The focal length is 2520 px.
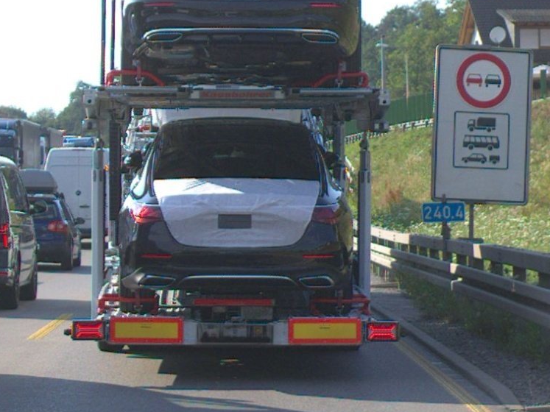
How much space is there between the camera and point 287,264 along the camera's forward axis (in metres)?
19.1

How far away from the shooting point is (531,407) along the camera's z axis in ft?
57.2

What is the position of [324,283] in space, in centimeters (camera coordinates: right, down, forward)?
(37, 58, 1896)

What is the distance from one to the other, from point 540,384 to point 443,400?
1476 millimetres

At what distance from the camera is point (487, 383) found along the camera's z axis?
64.2 feet

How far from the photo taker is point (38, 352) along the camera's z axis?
76.2 feet

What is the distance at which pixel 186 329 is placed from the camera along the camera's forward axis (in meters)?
19.1

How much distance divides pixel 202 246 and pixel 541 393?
2.75 meters

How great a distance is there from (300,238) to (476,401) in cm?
195

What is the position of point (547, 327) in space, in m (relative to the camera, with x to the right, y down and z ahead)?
(2.57, 1.14, 23.77)

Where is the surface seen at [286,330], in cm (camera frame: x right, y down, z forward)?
(9, 94, 1915)

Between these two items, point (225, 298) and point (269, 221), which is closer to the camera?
point (269, 221)

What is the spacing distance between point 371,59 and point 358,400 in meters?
2.91

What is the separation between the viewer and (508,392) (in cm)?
1859

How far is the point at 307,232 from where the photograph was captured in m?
18.9

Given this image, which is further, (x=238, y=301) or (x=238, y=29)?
(x=238, y=301)

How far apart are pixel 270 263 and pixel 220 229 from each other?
0.46m

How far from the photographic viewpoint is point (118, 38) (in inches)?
912

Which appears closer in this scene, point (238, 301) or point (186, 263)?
point (186, 263)

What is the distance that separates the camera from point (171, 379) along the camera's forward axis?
20.0m

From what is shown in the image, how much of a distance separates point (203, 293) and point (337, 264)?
8.87ft
